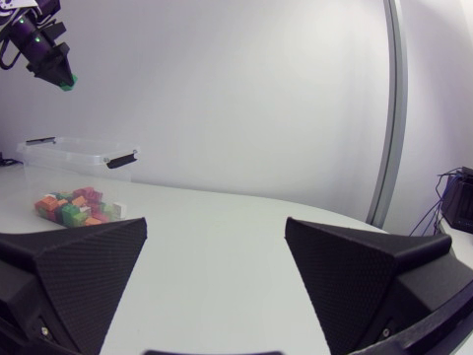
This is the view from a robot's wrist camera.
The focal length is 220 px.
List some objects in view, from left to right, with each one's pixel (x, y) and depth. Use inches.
- colored block: [49, 203], 15.9 in
- clear plastic bin: [68, 170], 15.0 in
- colored block: [79, 219], 16.0 in
- colored block: [94, 196], 15.9 in
- colored block: [119, 209], 18.9 in

